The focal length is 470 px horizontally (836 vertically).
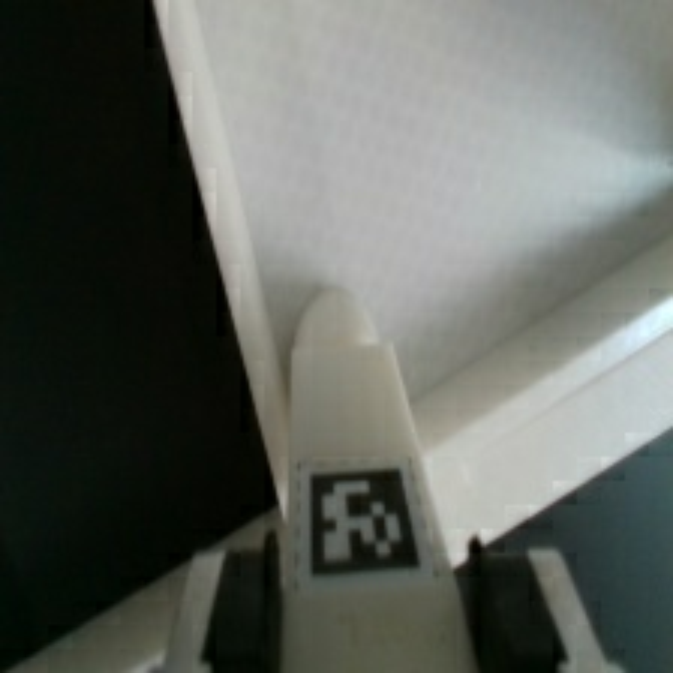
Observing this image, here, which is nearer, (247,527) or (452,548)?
(452,548)

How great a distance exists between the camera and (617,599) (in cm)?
21.6

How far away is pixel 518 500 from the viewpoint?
0.17m

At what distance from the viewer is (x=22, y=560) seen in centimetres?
18.3

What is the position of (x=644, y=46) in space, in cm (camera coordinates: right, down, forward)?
(11.0, -5.8, 17.3)

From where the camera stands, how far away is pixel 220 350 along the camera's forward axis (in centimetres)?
17.7

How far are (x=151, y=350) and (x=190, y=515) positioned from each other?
40mm

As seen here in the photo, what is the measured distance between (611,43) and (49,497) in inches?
8.96

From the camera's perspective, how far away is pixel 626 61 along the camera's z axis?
0.17 m

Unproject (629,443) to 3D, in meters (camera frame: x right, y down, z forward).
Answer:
(0.102, 0.022, 0.169)

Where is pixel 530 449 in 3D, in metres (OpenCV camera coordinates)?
(0.066, 0.023, 0.166)

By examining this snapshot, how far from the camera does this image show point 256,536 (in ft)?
0.60

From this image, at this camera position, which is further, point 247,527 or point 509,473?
point 247,527

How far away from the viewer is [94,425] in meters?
0.18

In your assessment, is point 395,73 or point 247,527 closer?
point 395,73

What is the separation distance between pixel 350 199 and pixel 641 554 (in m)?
0.16

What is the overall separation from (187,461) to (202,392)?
0.057 feet

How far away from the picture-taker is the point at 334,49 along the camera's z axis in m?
0.16

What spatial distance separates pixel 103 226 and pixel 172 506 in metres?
0.06

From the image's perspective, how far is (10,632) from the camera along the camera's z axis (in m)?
0.19
